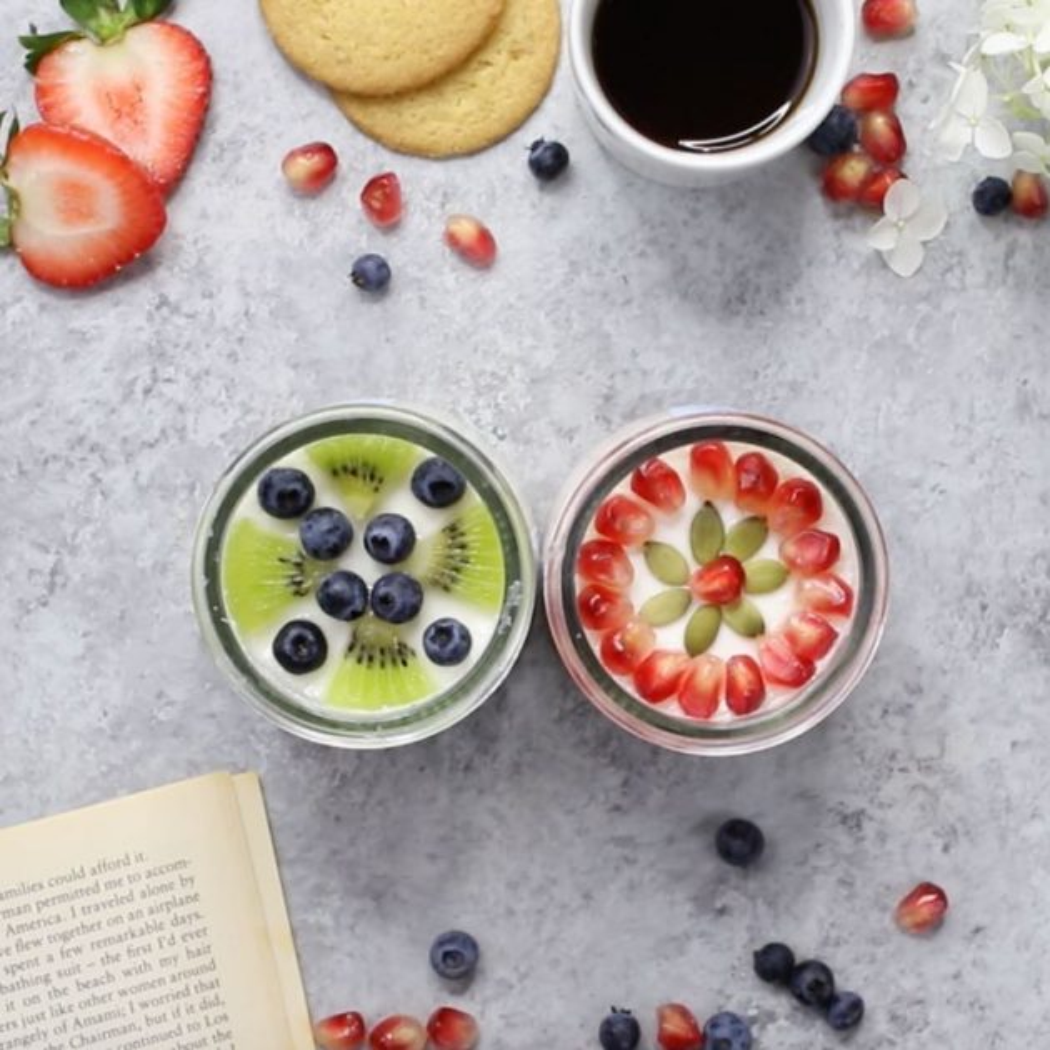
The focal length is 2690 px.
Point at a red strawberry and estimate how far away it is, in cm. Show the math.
Location: (125, 84)
Opposite edges: (30, 35), (199, 134)
Apparent size = √((199 - 30)² + (134 - 35)²) = 196 px
Actual size ≈ 4.8 cm
Distance from the camera = focal length · actual size / apparent size = 2690 · 4.8 / 196 = 65.9 cm
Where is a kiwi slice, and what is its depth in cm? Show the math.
Location: (364, 465)
Opposite edges: (314, 464), (414, 465)
Apparent size = √((414 - 314)² + (465 - 464)²) = 100 px
Actual size ≈ 2.3 cm
Distance from the camera = focal length · actual size / apparent size = 2690 · 2.3 / 100 = 61.9 cm
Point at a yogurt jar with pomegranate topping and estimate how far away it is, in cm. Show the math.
Location: (715, 580)
Opposite edges: (602, 450), (829, 714)
Apparent size = √((829 - 602)² + (714 - 450)²) = 348 px
Actual size ≈ 8.0 cm
Distance from the camera = focal length · actual size / apparent size = 2690 · 8.0 / 348 = 61.8 cm
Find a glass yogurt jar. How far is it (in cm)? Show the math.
Location: (364, 574)
Opposite edges: (267, 717), (464, 434)
Apparent size = √((464 - 267)² + (717 - 434)²) = 345 px
Actual size ≈ 7.9 cm
Distance from the camera = focal length · actual size / apparent size = 2690 · 7.9 / 345 = 61.6 cm
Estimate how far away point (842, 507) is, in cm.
62.2
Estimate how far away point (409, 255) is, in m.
0.667
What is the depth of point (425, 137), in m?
0.661
